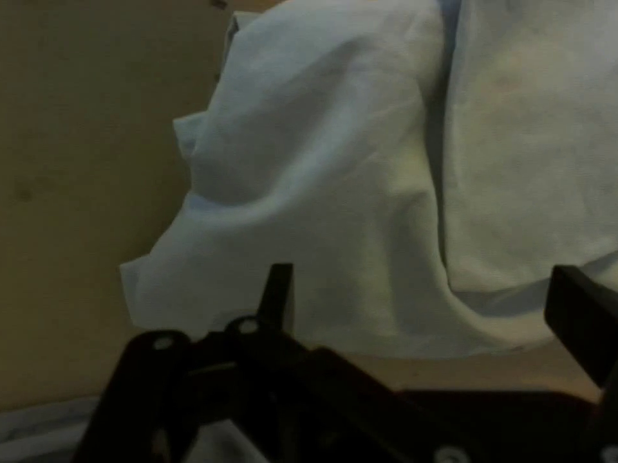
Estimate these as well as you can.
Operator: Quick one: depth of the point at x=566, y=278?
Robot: 5.7 inches
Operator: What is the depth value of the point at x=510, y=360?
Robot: 13.9 inches
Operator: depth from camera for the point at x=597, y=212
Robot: 9.7 inches
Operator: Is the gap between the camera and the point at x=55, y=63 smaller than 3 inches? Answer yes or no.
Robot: no
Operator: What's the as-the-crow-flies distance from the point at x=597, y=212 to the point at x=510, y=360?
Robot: 6.0 inches
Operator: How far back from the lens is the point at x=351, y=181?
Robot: 7.3 inches
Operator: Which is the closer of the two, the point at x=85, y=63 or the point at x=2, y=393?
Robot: the point at x=85, y=63
